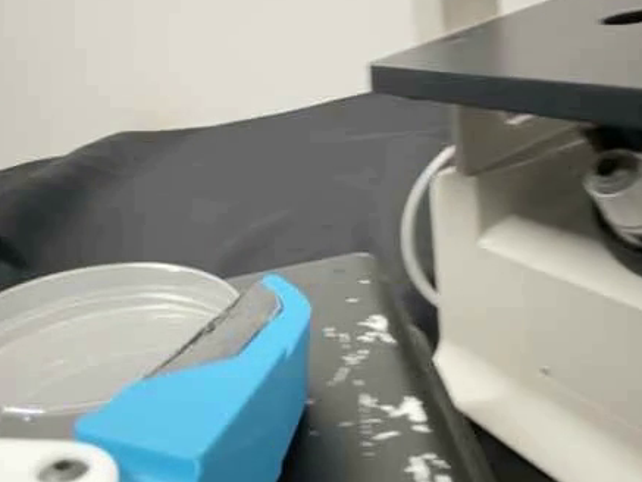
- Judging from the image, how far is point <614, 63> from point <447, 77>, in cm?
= 5.2
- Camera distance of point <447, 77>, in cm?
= 21.7
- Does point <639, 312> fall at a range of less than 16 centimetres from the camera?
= no
